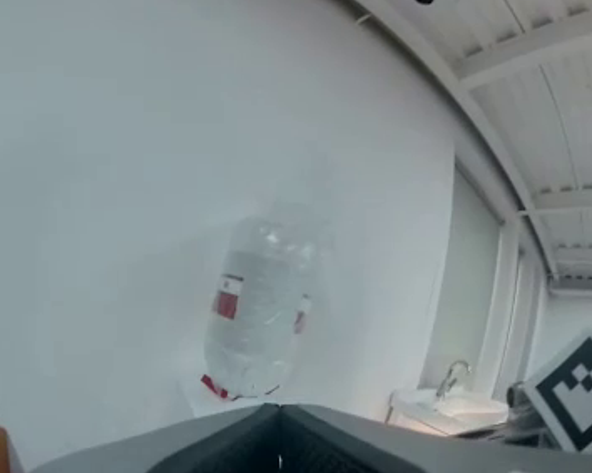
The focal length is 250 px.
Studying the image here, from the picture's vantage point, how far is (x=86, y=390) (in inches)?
19.36

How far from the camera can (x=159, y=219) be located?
2.210 feet

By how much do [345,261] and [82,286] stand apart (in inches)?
35.24

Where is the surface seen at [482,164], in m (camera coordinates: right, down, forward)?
(1.693, -0.709, 2.064)

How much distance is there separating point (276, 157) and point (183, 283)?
528 mm

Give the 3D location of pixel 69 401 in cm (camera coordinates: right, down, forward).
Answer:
(-64.9, 44.5, 45.9)

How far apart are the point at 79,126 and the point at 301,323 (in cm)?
84.9

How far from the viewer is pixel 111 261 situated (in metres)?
0.593

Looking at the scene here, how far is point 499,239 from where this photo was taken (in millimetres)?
2696

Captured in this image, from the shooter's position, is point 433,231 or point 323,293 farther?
point 433,231

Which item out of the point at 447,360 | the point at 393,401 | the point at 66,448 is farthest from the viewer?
the point at 447,360

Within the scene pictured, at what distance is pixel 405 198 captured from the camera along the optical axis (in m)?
1.264

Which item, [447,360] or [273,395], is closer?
[273,395]

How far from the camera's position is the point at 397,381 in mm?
1134

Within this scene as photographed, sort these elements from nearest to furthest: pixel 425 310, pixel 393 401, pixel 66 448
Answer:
pixel 66 448 < pixel 393 401 < pixel 425 310

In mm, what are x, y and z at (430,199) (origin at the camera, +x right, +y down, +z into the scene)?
(782, -232, 1413)

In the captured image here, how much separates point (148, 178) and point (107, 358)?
0.533 meters

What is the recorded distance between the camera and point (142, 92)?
685mm

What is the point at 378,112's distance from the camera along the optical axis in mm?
1235

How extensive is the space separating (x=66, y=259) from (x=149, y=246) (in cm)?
23.9

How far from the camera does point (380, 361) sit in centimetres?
106.7

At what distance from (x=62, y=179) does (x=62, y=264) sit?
0.239 meters

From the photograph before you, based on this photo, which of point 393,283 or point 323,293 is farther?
point 393,283
